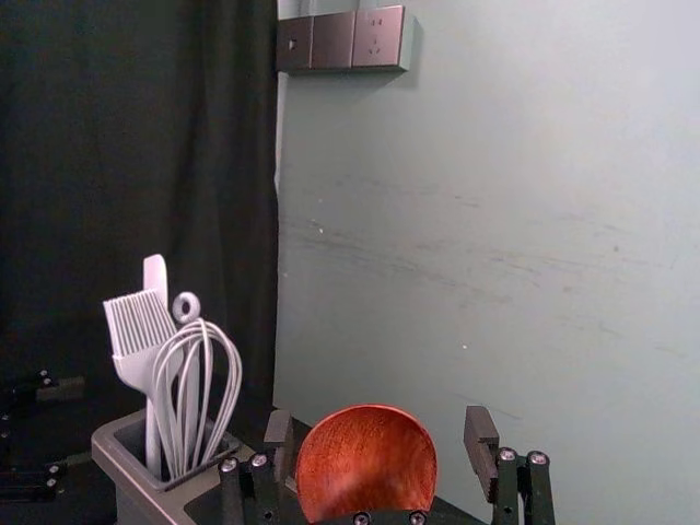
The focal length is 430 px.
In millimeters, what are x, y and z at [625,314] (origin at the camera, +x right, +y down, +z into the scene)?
(374, 69, 579)

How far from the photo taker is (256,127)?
827mm

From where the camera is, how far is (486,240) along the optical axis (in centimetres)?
67.1

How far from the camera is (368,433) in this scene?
0.621ft

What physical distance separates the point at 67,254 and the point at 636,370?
88.3cm

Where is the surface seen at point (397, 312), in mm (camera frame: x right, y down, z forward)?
(87, 88, 781)

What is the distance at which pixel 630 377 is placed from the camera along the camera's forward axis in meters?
0.587

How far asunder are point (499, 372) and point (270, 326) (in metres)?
0.489

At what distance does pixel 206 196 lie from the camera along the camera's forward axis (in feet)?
2.706

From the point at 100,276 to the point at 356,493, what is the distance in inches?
28.32

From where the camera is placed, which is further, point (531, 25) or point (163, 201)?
point (163, 201)

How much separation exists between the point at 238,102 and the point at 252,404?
1.777 feet

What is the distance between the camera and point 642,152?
0.540 m

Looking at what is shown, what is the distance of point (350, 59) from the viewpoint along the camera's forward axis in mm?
708

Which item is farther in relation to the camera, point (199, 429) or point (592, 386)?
point (592, 386)

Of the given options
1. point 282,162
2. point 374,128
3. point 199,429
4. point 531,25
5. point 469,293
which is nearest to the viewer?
point 199,429

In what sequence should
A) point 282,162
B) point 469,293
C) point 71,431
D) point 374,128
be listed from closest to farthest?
point 71,431
point 469,293
point 374,128
point 282,162

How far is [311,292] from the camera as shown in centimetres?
89.2

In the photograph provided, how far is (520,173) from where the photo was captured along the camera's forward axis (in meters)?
0.627

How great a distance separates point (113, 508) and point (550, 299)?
59.1 centimetres

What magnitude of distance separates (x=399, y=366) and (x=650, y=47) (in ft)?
1.962

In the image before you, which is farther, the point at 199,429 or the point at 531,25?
the point at 531,25

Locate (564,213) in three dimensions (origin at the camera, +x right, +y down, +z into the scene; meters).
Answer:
(0.303, -0.070, 0.603)
